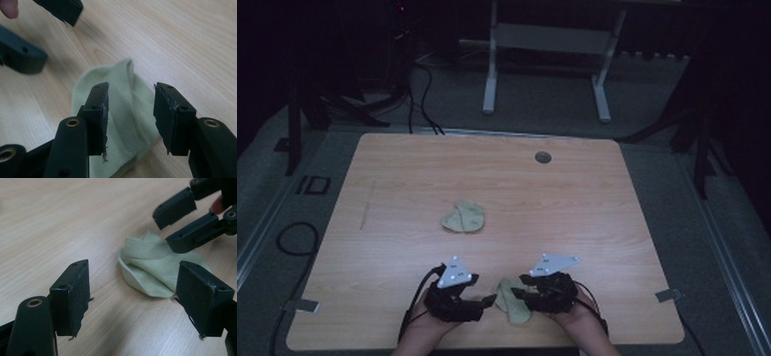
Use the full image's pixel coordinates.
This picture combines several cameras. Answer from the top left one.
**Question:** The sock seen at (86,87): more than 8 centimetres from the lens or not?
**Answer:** Yes.

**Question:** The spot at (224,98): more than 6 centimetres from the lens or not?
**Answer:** Yes.

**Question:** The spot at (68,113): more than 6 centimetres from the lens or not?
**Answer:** Yes.

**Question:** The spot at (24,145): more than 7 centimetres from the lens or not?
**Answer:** Yes.

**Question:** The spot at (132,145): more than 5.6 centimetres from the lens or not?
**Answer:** Yes.

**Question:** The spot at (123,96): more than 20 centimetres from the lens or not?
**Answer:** No.

